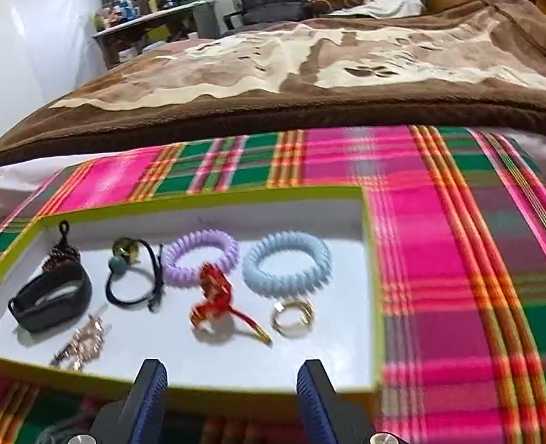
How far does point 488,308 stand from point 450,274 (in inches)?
1.32

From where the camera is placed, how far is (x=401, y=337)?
185 mm

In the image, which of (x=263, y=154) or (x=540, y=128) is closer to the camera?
(x=263, y=154)

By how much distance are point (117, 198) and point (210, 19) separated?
2351 mm

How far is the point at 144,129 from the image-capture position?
0.59 metres

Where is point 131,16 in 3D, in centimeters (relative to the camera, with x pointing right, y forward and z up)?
(-90.4, 220.9, 143.9)

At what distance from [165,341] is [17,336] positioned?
4.88 inches

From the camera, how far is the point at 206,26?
7.408ft

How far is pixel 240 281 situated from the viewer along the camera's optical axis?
0.775 feet

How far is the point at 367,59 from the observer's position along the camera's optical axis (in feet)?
3.18

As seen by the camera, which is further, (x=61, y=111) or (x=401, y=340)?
(x=61, y=111)

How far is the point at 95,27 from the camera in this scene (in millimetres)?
2161

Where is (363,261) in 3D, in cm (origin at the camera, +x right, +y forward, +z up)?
(5.7, 23.5, -2.4)

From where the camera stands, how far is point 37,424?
0.16 meters

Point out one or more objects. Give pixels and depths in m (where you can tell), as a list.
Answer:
- blue coil (286, 265): 0.241 m
- gold ring (292, 318)
- shallow green-rimmed tray (369, 293)
- red knotted bracelet (217, 296)

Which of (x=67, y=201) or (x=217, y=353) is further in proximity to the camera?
(x=67, y=201)

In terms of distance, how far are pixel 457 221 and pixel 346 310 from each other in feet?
0.38

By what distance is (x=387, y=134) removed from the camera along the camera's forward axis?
1.247 ft
